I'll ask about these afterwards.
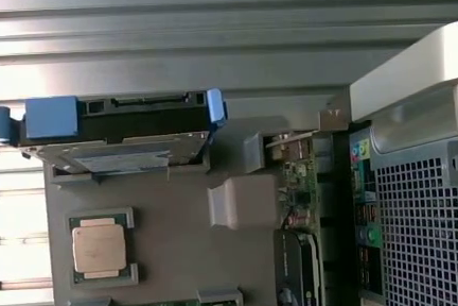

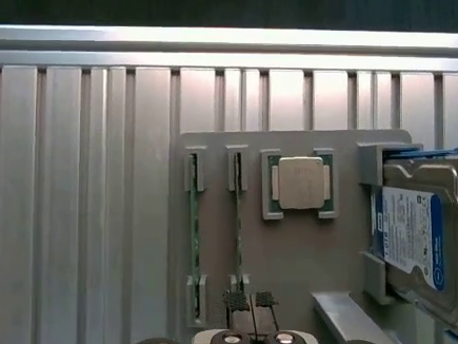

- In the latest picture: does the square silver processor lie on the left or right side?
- Right.
